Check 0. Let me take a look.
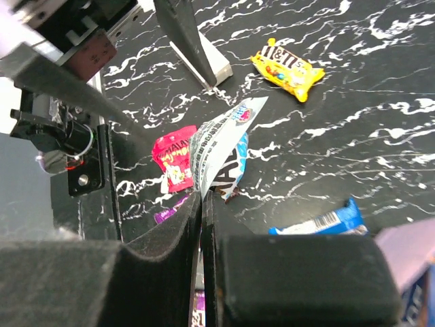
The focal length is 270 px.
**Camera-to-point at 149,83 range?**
51.2 cm

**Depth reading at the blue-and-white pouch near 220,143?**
13.8 cm

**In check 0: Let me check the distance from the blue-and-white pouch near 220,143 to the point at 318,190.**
28.7 cm

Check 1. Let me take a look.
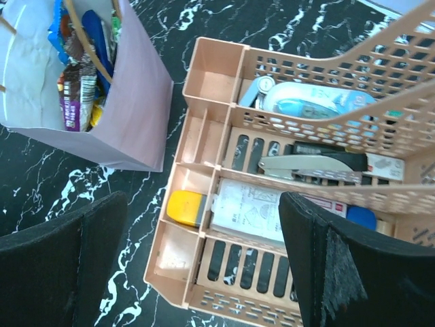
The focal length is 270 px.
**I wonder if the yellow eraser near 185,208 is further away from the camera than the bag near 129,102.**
yes

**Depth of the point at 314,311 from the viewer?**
10.1 cm

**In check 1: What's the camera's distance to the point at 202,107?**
36.1 cm

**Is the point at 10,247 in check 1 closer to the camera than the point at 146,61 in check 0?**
yes

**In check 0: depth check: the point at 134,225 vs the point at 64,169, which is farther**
the point at 64,169

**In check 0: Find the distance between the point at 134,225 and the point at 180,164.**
12.5 cm

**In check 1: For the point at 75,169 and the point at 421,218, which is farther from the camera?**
the point at 75,169

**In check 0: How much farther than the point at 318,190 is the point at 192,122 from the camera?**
8.2 cm

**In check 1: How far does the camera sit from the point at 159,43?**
44.6 cm

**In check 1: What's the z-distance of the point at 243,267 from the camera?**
38.0 cm

